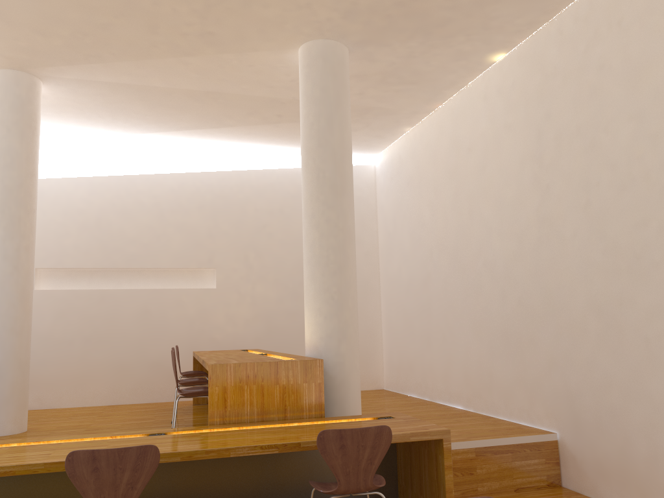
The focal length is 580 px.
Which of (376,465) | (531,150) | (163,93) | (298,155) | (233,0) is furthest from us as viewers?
(298,155)

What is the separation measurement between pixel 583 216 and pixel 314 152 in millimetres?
2052

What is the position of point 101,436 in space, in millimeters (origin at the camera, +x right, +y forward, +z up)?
(-1333, 3326, -1086)

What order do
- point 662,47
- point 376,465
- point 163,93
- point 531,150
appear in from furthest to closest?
point 163,93
point 531,150
point 662,47
point 376,465

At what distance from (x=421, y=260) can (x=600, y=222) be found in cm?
292

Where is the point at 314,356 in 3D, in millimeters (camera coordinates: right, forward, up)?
(-136, 4399, -821)

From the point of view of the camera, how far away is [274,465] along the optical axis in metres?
3.65

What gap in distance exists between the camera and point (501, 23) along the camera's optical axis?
175 inches

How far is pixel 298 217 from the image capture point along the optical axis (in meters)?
7.78

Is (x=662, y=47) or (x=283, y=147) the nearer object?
(x=662, y=47)

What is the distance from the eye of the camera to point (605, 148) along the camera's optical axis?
3812mm

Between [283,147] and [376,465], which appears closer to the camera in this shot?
[376,465]

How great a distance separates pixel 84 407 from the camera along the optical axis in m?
6.70

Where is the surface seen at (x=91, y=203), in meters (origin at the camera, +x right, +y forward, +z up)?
(-2.98, 7.11, 0.56)

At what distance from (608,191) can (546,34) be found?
1.44 m

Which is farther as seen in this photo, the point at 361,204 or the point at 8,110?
the point at 361,204

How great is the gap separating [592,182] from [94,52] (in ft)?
13.6

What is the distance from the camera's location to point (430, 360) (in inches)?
251

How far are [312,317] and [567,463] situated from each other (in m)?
2.14

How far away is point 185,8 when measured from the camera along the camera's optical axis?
4.30m

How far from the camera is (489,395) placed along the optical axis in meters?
5.18

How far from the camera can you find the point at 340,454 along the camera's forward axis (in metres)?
2.80

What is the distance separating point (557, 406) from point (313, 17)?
3.46 meters
